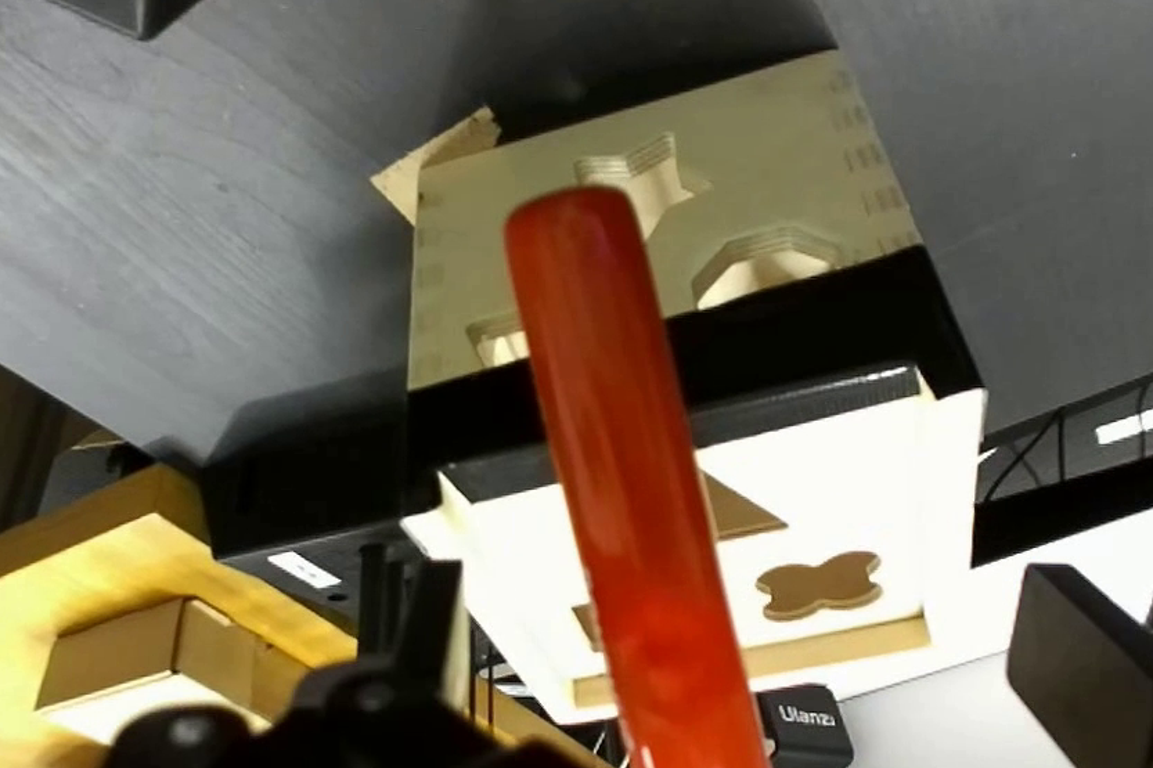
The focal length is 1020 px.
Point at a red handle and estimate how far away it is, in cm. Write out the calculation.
Position in the image: (576, 259)
Opposite edges: (573, 527), (704, 495)
Span in the image = √((704 − 573)² + (527 − 495)²) = 135 px
Real span ≈ 1.9 cm
Depth = focal length × real span ÷ span in the image = 1020 × 1.9 ÷ 135 = 14.4 cm
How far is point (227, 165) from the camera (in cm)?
34.1
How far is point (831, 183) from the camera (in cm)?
27.9
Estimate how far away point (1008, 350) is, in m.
0.432
